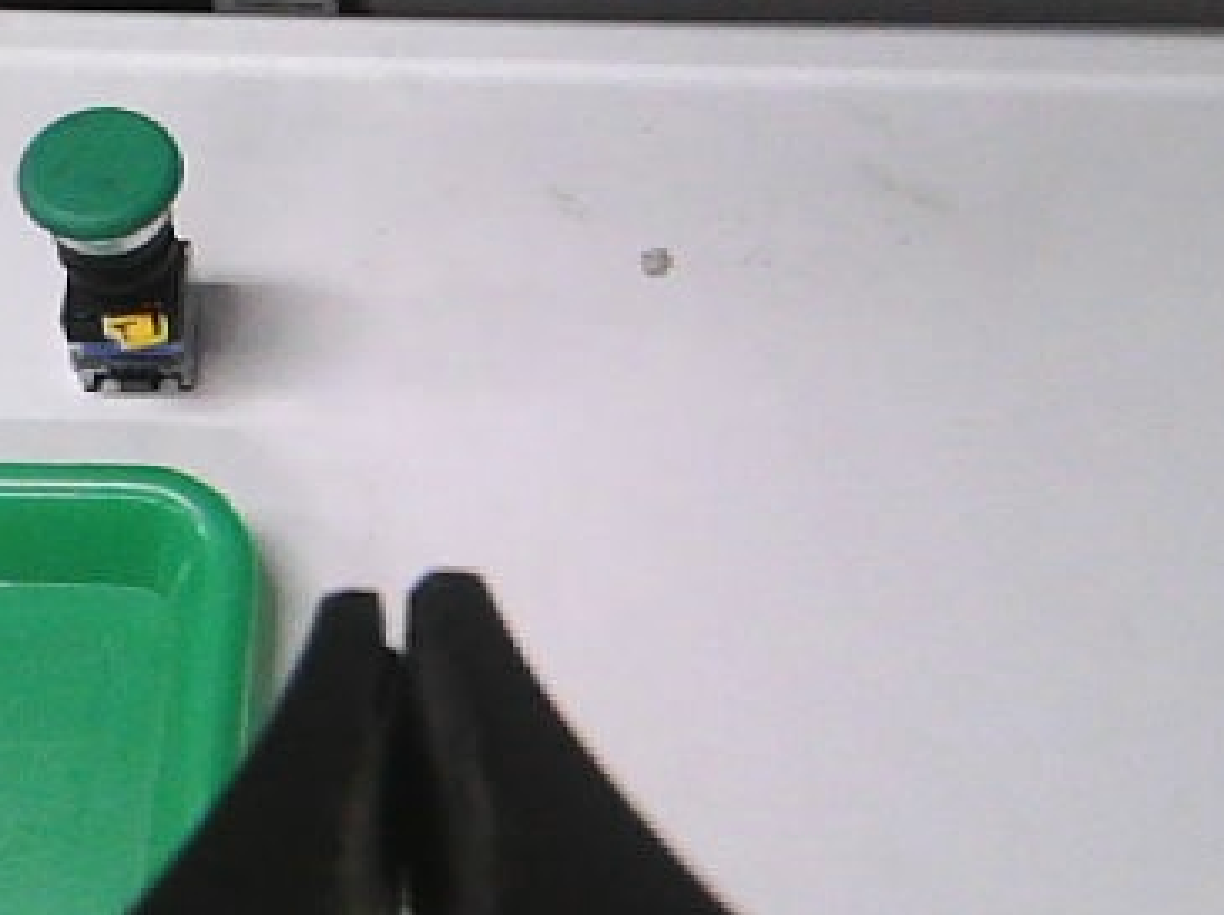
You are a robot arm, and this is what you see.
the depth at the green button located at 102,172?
It's roughly 38.7 centimeters from the lens.
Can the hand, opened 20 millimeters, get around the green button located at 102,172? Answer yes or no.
no
